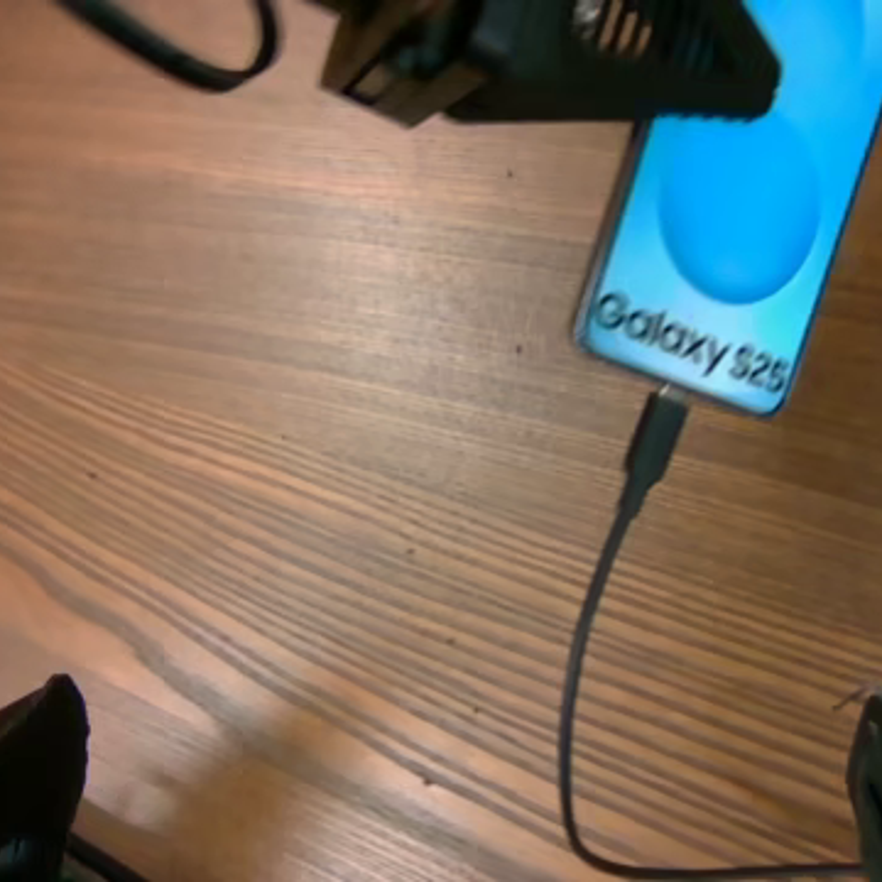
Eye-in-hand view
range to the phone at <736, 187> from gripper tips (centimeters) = 16.9
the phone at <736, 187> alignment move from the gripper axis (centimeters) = 6.9 right; 4.5 up
